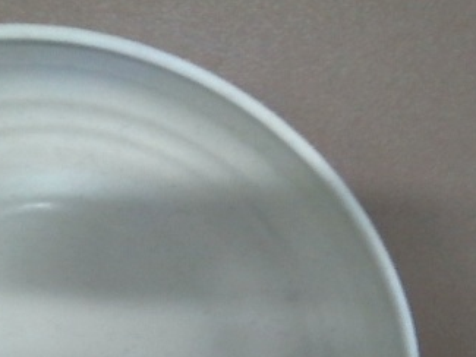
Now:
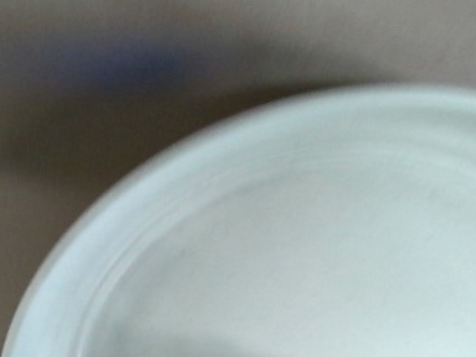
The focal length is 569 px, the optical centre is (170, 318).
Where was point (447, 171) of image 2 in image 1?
[49, 122]
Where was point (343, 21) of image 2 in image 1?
out of view
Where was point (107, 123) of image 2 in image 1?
out of view
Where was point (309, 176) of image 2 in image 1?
out of view
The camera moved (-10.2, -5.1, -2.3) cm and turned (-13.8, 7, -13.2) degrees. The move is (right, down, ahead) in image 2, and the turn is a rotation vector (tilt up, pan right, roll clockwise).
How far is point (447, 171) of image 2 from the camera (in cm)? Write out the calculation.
Match in image 1: (49, 122)
Lens distortion: small
With the camera's turn undone = (49, 122) rotated by (13.8, -7, 13.2) degrees = (27, -94)
Parallax in x = 27 - 447 = -420 px
Pixels from centre = 27 - 170 = -143 px
Depth = (focal length * move right - pixels from centre * move ahead) / parallax = (569 * (-10.2) - (-143) * (-2.3)) / (-420) = (-5803.8 - 328.9) / (-420) = -6132.7 / (-420) = 14.6 cm
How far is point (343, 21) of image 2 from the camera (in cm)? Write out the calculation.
Match in image 1: out of view, so can't triangulate
Depth ~ 13.5 cm
